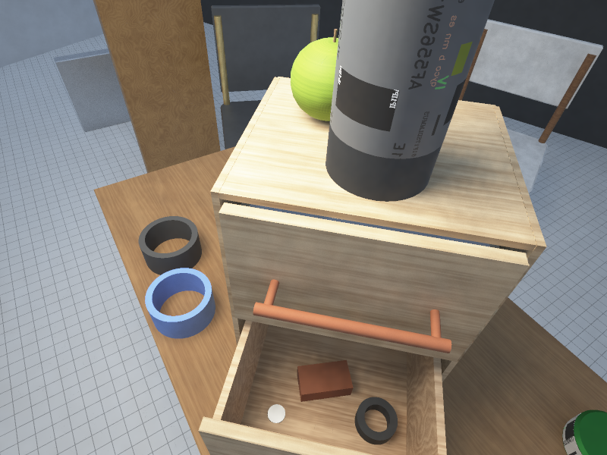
Input: Is the block at column 324, row 381 more than 1000 mm from where the picture was taken?
(a) Yes
(b) No
Output: b
Input: Is the camera more than 2000 mm away from the point at column 131, row 312?
(a) No
(b) Yes
Output: a
Input: Order the point at column 401, row 290 and the point at column 182, row 256 by distance to the camera: which is closest?
(a) the point at column 401, row 290
(b) the point at column 182, row 256
Output: a
Input: Tell me how far into the scene the point at column 179, row 354 sits, measured from the camera.
(a) 153 mm
(b) 1039 mm
(c) 548 mm
(d) 289 mm
Output: c
Input: Where along the depth axis is the point at column 485, row 281, counting from the camera?
(a) 287 mm
(b) 116 mm
(c) 182 mm
(d) 73 mm
Output: a
Input: Estimate the distance between the camera and the point at column 188, row 274.
(a) 409 mm
(b) 591 mm
Output: b
Input: depth of the point at column 158, row 298
(a) 273 mm
(b) 584 mm
(c) 60 mm
(d) 128 mm
Output: b
